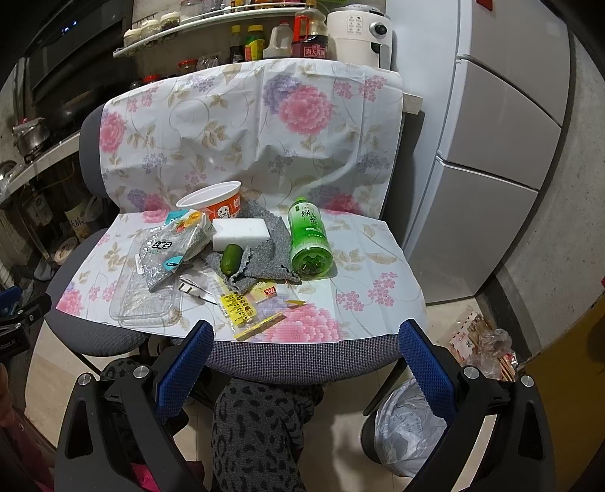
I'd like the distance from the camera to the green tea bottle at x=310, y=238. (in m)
0.357 m

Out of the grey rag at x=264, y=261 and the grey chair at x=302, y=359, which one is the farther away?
the grey rag

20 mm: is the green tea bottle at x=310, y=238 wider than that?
yes

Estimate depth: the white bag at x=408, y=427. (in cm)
41.0 cm

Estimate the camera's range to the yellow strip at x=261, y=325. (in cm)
30.4 cm

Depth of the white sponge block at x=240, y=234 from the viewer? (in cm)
38.8 cm

